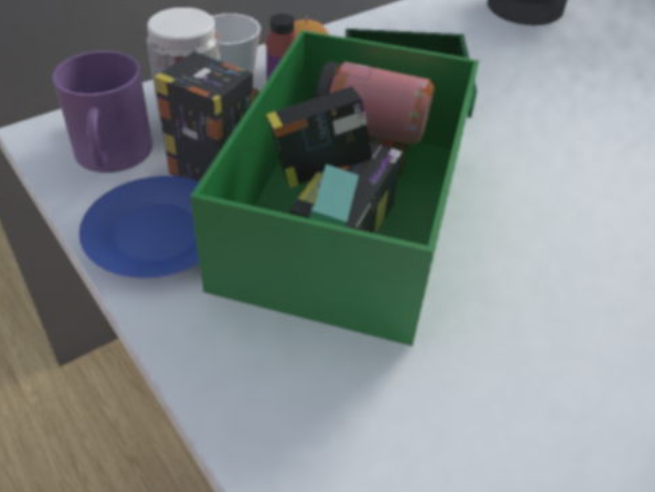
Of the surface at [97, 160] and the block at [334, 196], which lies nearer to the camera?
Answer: block at [334, 196]
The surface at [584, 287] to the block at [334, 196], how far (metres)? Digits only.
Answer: 0.265
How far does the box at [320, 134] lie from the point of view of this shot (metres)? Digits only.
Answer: 0.617
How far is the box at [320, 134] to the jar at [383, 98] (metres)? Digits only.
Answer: 0.098
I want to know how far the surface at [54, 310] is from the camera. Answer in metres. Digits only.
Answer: 1.433
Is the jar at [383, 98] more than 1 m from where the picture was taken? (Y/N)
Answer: N
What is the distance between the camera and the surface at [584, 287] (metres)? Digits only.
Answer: 0.654
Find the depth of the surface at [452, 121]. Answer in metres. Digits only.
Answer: 0.770
